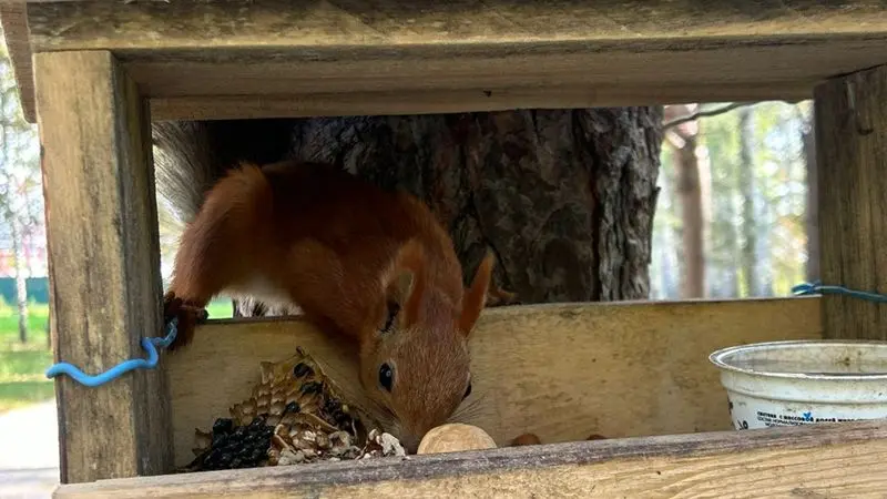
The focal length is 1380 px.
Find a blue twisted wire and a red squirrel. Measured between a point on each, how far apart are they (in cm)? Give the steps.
Blue twisted wire: pixel (121, 366), depth ≈ 54.3 cm
Red squirrel: pixel (335, 274), depth ≈ 74.1 cm
Difference in the image plane ≈ 7.6 cm
Depth difference = 74.1 − 54.3 = 19.8 cm
Total distance = √(difference in the image plane² + depth difference²) = √(7.6² + 19.8²) = 21.2 cm
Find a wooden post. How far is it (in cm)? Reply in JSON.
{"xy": [101, 264], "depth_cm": 54.4}
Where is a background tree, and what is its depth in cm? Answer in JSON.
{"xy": [509, 187], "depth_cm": 90.6}
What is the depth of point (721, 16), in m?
0.567
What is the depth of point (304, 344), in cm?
68.5
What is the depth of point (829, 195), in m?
0.710
